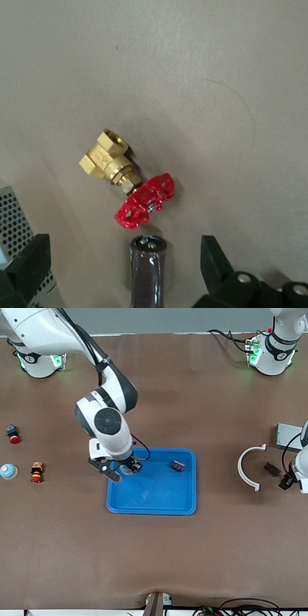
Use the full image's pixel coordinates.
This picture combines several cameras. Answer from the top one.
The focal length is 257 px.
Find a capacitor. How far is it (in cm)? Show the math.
Location: (147, 272)
Edge pixels: (132, 271), (163, 271)
Apparent span = 163 - 132 = 31 px
Physical span ≈ 2.5 cm
Depth = focal length · physical span / apparent span = 257 · 2.5 / 31 = 20.7 cm
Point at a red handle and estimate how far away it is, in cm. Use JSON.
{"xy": [138, 206], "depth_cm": 16.9}
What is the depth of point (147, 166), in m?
0.212
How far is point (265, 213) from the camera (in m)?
0.193
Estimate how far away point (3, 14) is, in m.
0.231
